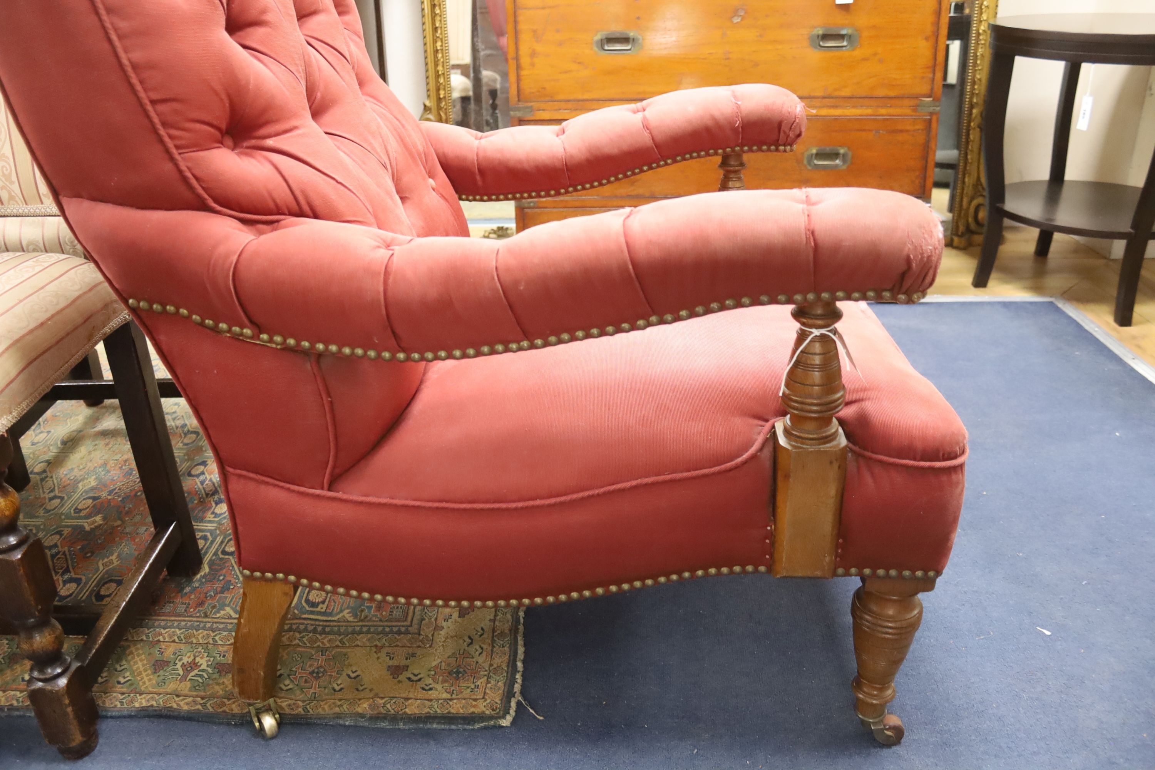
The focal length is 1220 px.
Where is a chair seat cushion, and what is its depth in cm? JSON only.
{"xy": [616, 470], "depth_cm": 118.2}
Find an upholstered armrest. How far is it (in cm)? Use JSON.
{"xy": [523, 273], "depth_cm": 106.3}
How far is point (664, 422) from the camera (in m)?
1.198
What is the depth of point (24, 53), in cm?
104.9
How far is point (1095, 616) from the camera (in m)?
1.506
